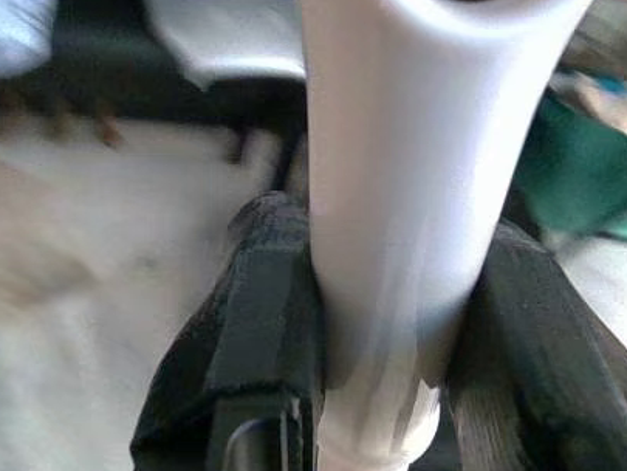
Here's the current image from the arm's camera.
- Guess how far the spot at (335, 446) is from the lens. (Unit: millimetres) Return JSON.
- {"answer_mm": 103}
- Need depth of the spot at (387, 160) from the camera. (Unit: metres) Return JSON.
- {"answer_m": 0.060}
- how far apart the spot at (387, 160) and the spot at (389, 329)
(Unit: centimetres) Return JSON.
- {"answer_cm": 2.4}
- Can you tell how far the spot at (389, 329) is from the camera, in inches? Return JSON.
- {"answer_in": 3.0}
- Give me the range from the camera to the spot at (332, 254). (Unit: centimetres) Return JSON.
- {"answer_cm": 7.1}
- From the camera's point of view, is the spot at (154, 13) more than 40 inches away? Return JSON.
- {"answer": false}
